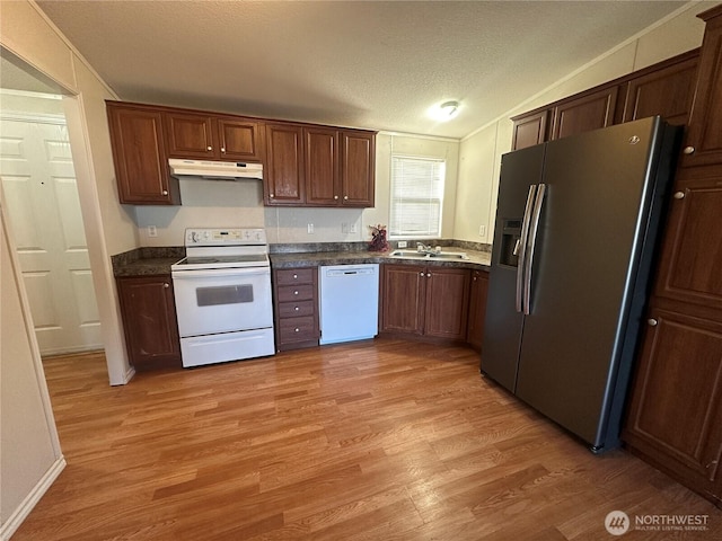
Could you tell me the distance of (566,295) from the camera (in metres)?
1.67

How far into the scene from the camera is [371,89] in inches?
97.0

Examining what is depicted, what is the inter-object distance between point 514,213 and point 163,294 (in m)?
2.86

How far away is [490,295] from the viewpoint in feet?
7.34

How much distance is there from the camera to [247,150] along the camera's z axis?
8.63 ft

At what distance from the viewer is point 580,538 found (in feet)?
3.91

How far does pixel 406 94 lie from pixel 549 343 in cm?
234

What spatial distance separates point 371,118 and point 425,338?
8.13 ft

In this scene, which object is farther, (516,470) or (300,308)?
(300,308)

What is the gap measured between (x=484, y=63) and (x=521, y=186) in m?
1.05

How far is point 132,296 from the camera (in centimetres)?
231

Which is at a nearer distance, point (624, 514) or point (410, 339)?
point (624, 514)

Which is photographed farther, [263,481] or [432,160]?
[432,160]

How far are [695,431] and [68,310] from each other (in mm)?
4634

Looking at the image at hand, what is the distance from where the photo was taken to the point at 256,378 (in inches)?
94.1

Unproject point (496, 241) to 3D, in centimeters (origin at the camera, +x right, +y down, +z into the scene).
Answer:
(105, -22, 216)

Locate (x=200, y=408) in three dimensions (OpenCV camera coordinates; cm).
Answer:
(-115, 99, 200)

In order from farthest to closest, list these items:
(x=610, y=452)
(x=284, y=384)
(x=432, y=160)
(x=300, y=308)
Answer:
(x=432, y=160) → (x=300, y=308) → (x=284, y=384) → (x=610, y=452)

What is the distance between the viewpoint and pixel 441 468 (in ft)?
5.03

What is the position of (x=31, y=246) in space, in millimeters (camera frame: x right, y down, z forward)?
(-2976, -219, 2527)

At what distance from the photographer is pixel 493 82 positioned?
7.91ft

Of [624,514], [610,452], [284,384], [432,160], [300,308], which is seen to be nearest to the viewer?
[624,514]

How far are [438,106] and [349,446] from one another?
9.93ft
